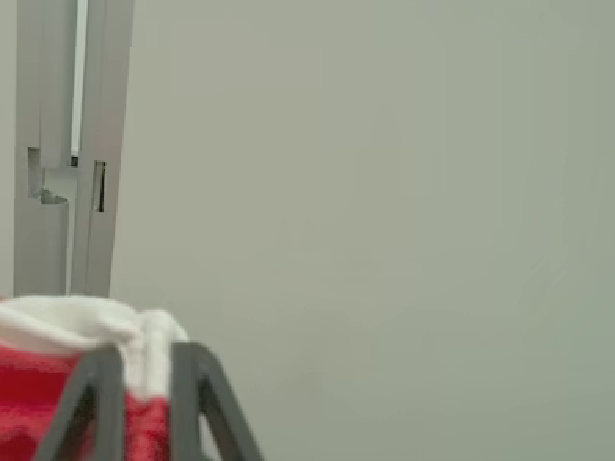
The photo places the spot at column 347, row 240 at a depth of 512 mm.
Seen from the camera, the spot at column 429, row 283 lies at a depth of 515 mm.
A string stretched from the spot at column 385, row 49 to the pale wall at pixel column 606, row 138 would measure 132 mm.
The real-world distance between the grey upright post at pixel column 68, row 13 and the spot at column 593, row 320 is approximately 376 mm.
